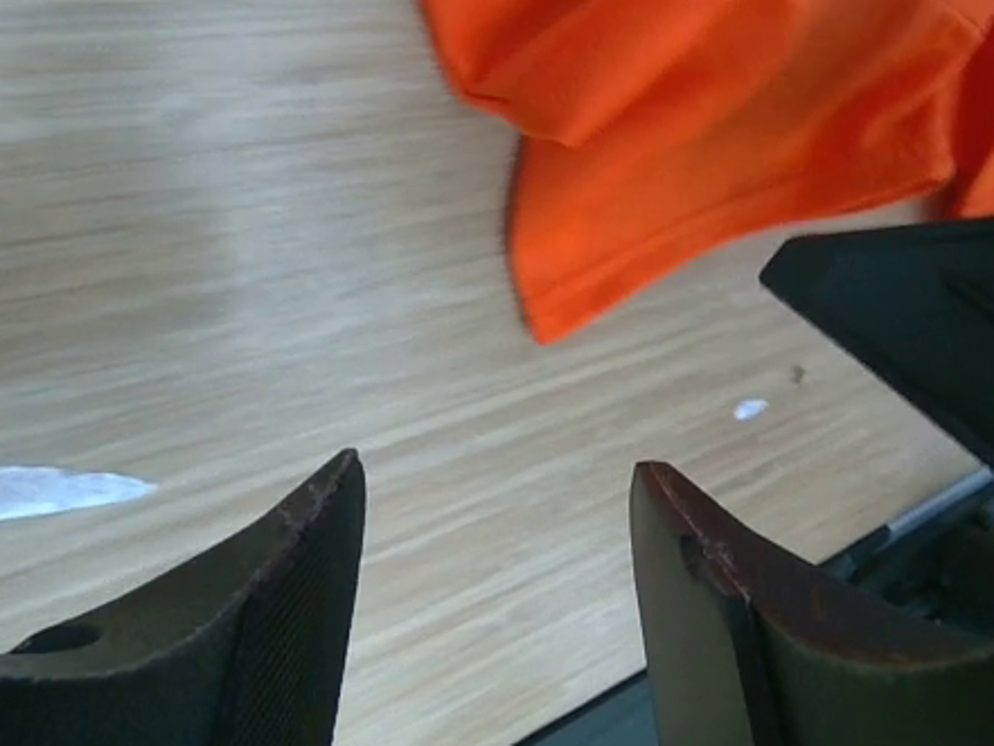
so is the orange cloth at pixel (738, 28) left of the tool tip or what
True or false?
False
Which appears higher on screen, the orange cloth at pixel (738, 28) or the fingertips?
The orange cloth at pixel (738, 28)
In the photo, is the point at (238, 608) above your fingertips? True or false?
False
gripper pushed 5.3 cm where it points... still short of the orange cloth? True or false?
True
